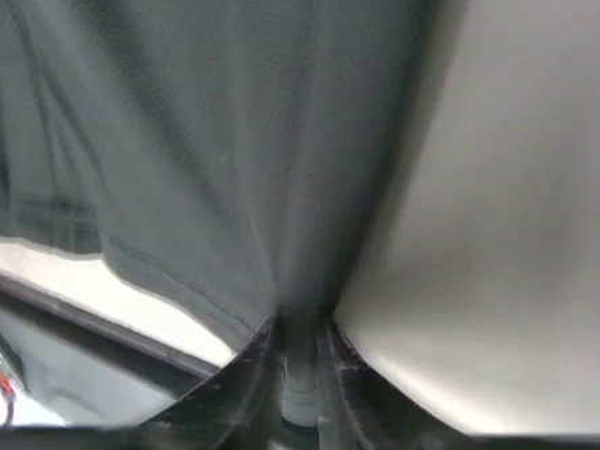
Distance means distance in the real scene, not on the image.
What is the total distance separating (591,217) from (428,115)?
34mm

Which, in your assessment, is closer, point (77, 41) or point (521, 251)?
point (521, 251)

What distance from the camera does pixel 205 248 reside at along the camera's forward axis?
0.530ft

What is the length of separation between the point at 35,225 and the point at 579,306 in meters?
0.18

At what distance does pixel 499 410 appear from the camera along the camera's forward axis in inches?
5.16

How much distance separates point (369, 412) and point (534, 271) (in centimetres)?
4.7

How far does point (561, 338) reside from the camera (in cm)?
10.8

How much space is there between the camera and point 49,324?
0.30 metres

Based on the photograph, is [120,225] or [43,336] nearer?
[120,225]

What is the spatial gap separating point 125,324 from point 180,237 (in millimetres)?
93

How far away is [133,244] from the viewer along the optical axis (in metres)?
0.18

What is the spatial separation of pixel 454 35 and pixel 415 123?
1.8 cm

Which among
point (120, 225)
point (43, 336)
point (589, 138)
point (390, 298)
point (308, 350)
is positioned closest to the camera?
point (589, 138)

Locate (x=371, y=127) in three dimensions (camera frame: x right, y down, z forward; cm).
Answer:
(1.4, -1.9, 10.5)

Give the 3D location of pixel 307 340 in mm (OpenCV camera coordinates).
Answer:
(2, 34, 152)

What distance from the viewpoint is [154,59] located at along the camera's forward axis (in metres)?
0.13

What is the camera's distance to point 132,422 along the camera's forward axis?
0.29 metres

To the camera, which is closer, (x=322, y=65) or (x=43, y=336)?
(x=322, y=65)

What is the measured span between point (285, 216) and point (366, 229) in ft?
0.07

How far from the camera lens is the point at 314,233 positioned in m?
0.13

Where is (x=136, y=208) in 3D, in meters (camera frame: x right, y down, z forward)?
(-0.052, -0.005, 0.171)

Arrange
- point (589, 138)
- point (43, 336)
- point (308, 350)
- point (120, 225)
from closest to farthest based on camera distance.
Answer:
point (589, 138) → point (308, 350) → point (120, 225) → point (43, 336)

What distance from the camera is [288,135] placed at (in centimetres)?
11.6
